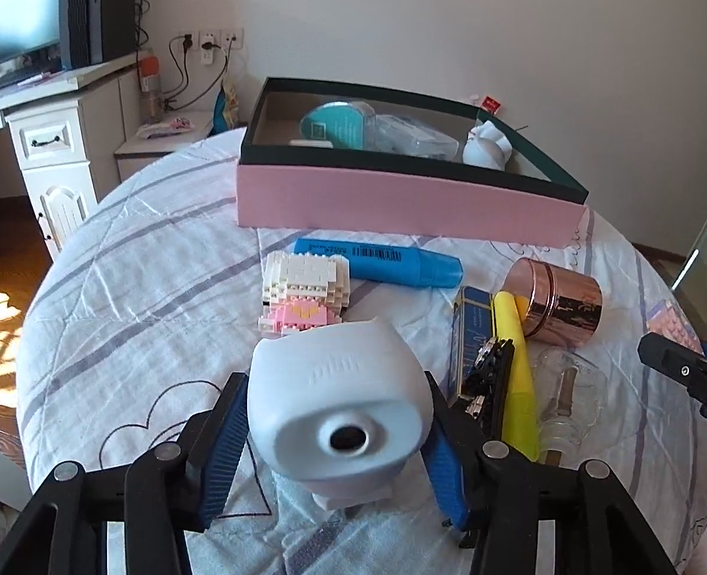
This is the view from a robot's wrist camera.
Is the blue highlighter located at x=383, y=262 nearer the camera than the desk located at x=40, y=105 is?
[A] No
[B] Yes
[B]
I need the depth offset of the teal container located at x=335, y=126 relative to the yellow highlighter located at x=518, y=370, please.
[A] 14 inches
[B] 6 inches
[B]
Compute the depth of the pink storage box located at x=406, y=199 in camera coordinates.
[A] 5 inches
[B] 10 inches
[C] 31 inches
[D] 17 inches
[B]
What is the distance between the camera and the rose-gold tin located at x=559, y=300?
[A] 13 inches
[B] 7 inches
[B]
Check which of the spot at x=271, y=521 and the dark blue box located at x=470, y=335 is farther from the camera.
[A] the dark blue box located at x=470, y=335
[B] the spot at x=271, y=521
[A]
What is the depth value of the spot at x=159, y=401?
[A] 3 inches
[B] 2 inches
[C] 5 inches
[C]
Find the distance between the spot at x=283, y=259 and the camera.
[A] 7 inches
[B] 4 inches
[A]
